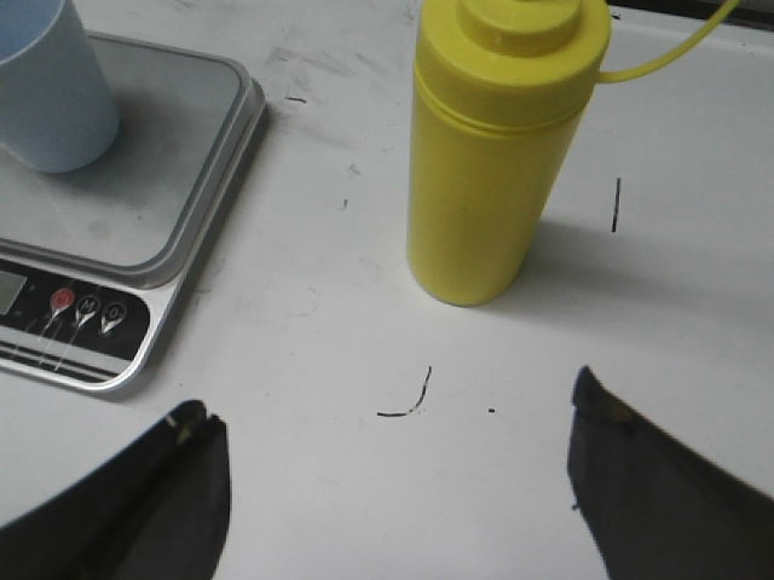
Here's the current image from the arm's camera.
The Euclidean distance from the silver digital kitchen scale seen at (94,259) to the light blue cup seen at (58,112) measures 2.8 inches.
